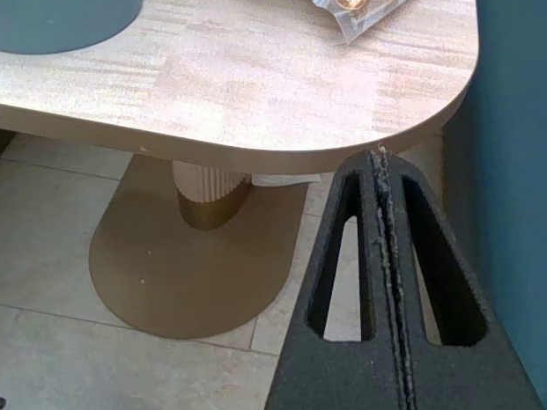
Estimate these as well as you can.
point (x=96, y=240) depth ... 114.2 centimetres
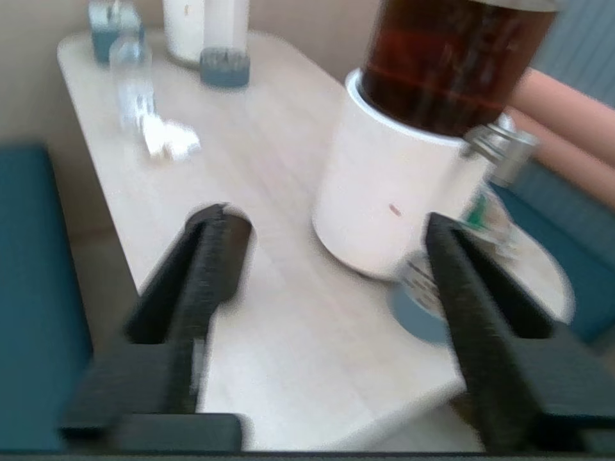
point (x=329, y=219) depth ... 64.1 centimetres
